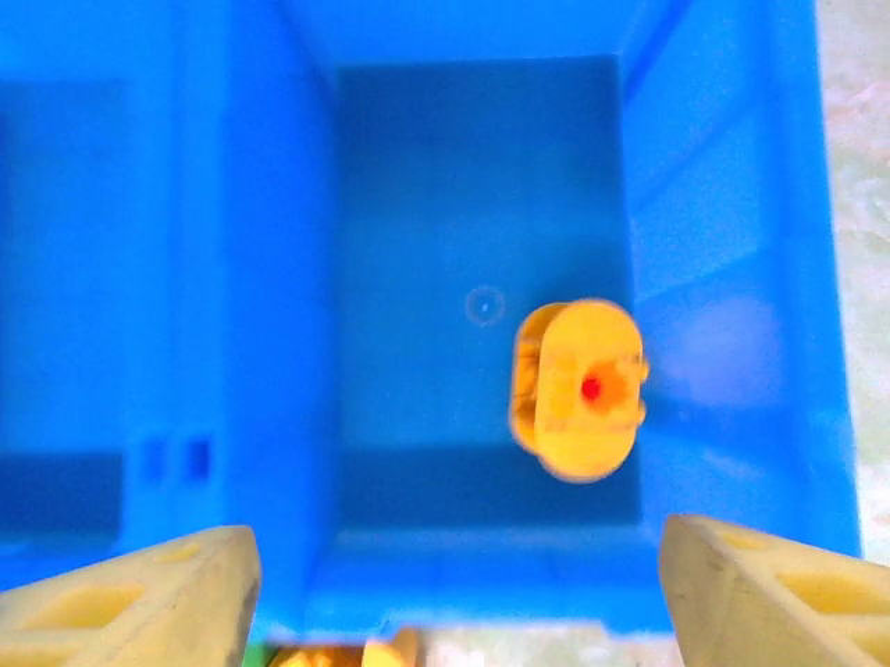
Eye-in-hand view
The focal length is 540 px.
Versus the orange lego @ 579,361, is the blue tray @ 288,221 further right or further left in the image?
left
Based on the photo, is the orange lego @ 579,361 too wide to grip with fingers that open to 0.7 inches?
yes
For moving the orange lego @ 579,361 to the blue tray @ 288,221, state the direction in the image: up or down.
up
